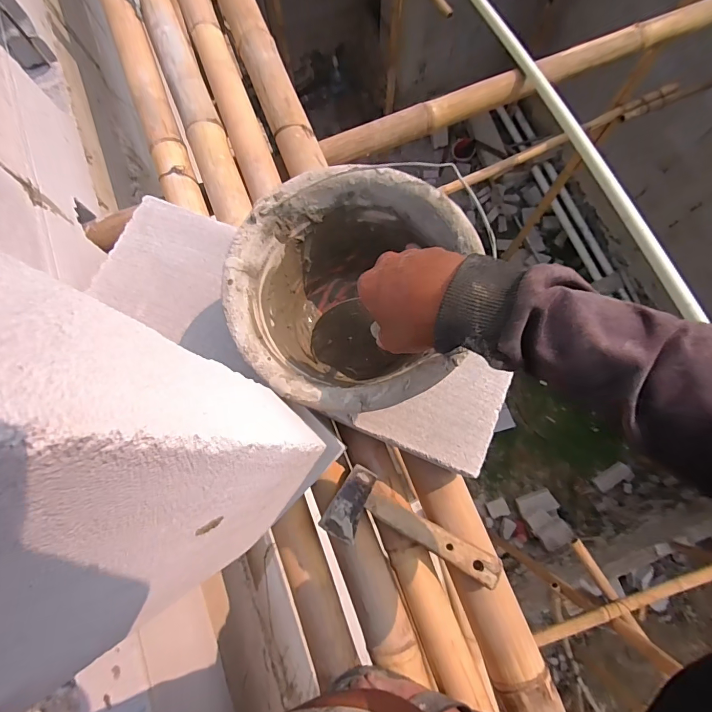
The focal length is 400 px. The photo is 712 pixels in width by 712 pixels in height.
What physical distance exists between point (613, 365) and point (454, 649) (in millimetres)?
483

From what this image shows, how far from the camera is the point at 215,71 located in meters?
0.76

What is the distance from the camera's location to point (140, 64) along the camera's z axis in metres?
0.74

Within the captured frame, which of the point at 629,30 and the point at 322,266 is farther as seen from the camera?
the point at 629,30

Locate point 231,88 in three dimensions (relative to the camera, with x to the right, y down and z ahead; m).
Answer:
(-0.235, -0.503, 0.742)

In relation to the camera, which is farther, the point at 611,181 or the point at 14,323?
the point at 611,181

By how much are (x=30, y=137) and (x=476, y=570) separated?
3.078 feet

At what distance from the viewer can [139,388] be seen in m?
0.11

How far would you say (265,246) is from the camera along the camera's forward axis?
0.42 m

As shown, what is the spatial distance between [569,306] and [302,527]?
1.577 ft

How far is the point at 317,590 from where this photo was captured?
55.3 centimetres

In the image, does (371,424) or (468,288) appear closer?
(468,288)

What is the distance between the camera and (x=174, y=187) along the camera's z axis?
688 mm

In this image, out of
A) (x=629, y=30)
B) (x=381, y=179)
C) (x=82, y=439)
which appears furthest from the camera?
(x=629, y=30)

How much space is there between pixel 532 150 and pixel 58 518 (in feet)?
9.64

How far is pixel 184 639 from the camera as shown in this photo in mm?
549

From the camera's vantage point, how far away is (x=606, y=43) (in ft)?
2.73

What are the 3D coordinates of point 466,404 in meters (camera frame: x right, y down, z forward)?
(0.142, 0.061, 0.523)

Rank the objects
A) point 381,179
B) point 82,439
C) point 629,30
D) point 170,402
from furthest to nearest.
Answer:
point 629,30 > point 381,179 > point 170,402 > point 82,439

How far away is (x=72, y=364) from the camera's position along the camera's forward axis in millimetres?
92

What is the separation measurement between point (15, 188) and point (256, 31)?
52.5 centimetres

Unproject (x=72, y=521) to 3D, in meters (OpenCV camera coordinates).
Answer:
(-0.069, 0.040, 0.096)

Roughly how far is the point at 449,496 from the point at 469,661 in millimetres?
208
